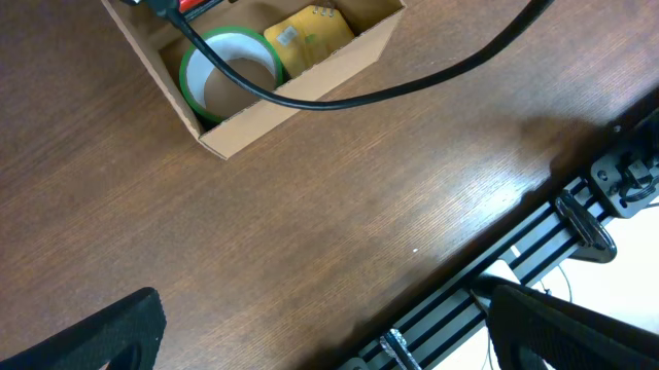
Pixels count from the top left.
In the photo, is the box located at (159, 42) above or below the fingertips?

Above.

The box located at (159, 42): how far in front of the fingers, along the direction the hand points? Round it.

29 cm.

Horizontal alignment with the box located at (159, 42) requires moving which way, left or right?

Left.

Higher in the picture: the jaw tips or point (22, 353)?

The jaw tips.

